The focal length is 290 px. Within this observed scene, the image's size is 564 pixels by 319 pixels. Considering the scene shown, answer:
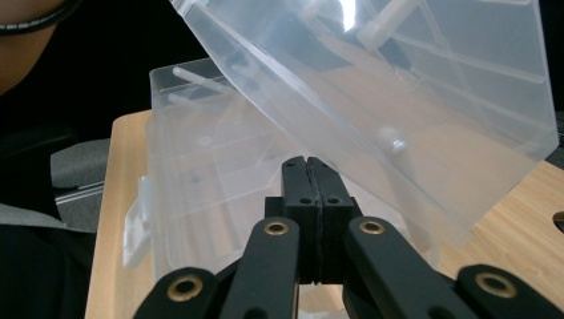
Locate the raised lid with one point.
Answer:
[399,85]

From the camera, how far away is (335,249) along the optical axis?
0.259ft

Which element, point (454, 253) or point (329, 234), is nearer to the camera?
point (329, 234)

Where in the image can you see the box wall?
(200,165)

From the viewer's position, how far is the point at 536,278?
0.909ft

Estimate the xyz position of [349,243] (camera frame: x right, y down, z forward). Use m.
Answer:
(0.016, 0.020, 0.068)

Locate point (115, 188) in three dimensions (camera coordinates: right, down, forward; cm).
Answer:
(-24.2, 4.1, 41.9)

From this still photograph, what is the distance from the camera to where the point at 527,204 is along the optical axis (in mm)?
350

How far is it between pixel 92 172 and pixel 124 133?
1170 mm

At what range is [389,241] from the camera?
0.06 m

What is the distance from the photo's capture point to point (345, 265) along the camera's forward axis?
76mm

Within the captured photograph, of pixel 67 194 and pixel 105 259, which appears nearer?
pixel 105 259

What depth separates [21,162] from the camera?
427 millimetres

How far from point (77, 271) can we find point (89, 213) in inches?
43.84

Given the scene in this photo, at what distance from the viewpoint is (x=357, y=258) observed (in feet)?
0.21

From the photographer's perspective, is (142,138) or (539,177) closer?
(539,177)

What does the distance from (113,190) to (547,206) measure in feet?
1.86

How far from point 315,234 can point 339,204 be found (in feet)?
0.04

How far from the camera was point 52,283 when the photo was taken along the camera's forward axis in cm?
29.5
